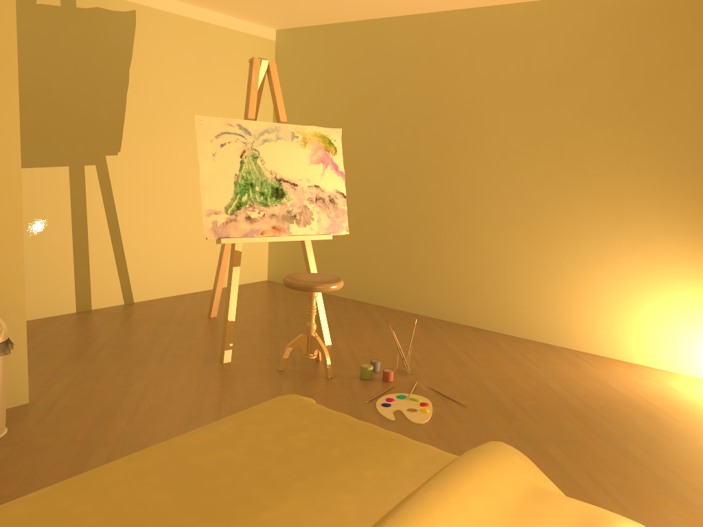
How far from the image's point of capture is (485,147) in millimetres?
4568

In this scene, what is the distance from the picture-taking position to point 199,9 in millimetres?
5010

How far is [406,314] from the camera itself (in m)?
5.04

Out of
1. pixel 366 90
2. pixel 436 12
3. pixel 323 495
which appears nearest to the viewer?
pixel 323 495

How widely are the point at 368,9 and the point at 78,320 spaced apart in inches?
126

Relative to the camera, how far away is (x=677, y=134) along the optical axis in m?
3.79

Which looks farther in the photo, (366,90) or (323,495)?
(366,90)

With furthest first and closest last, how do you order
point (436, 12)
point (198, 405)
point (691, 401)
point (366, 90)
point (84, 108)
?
point (366, 90) > point (436, 12) > point (84, 108) > point (691, 401) > point (198, 405)

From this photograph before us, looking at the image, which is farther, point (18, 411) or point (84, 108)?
point (84, 108)

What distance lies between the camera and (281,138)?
385cm

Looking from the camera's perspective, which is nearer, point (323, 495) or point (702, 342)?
point (323, 495)

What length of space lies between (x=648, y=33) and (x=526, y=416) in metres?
2.54

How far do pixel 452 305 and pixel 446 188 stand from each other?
3.07 feet

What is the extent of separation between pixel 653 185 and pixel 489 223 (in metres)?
1.16

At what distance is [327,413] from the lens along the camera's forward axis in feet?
6.40

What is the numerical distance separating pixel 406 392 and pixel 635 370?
164 centimetres

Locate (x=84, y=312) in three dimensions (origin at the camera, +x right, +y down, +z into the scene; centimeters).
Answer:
(-199, 37, 455)

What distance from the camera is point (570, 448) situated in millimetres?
2766

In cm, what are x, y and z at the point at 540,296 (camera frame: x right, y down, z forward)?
(138, 24, 443)

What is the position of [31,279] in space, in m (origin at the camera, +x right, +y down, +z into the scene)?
(-2.23, 0.11, 4.24)

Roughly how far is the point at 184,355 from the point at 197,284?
5.78 feet

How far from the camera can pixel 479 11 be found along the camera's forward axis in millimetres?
4492

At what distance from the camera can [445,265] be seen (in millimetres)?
4877
